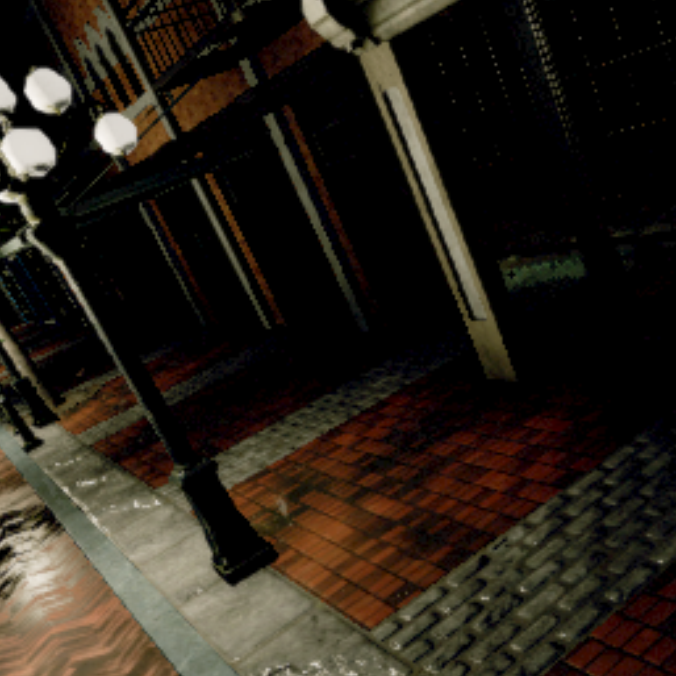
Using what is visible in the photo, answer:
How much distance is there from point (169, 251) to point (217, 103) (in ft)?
20.5

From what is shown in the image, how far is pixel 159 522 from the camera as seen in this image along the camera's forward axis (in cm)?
820

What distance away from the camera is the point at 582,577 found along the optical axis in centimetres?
421

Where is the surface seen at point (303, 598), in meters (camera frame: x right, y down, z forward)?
(-0.20, 1.71, 5.44)

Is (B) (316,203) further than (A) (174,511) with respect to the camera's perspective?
Yes

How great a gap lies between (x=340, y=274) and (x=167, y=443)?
259 inches

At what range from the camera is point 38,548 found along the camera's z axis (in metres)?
9.57

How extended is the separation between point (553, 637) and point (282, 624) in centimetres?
198

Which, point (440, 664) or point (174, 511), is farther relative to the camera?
point (174, 511)

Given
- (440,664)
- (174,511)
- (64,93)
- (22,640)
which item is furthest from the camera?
(174,511)

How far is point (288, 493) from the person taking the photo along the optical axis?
7503 mm

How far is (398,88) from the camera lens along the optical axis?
285 inches

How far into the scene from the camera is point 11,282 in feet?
145

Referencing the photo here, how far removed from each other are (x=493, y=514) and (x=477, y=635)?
4.37 ft

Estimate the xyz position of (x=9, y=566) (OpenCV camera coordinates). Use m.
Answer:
(-3.29, 2.45, 9.38)

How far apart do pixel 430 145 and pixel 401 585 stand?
3.79 meters

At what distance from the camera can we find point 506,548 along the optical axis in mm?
4868

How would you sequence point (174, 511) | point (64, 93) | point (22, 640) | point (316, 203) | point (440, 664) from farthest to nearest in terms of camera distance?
1. point (316, 203)
2. point (174, 511)
3. point (22, 640)
4. point (64, 93)
5. point (440, 664)

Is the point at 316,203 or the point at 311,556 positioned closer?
the point at 311,556

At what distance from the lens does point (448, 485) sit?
20.2 feet

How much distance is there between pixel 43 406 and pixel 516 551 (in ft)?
40.8

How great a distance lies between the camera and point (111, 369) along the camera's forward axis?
63.1ft

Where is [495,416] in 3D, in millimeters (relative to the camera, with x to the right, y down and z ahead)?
(1360, 697, 7061)
